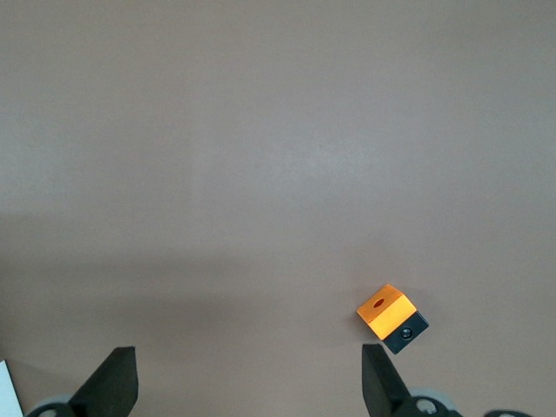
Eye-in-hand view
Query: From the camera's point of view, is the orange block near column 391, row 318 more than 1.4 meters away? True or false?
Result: false
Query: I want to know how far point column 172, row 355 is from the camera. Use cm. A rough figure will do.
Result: 63 centimeters
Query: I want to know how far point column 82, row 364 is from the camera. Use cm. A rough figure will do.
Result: 63 centimeters
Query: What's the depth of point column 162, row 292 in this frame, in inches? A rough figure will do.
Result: 25 inches
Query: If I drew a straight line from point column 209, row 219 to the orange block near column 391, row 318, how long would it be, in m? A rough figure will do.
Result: 0.32 meters
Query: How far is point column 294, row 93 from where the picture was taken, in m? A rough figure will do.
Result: 0.63 meters
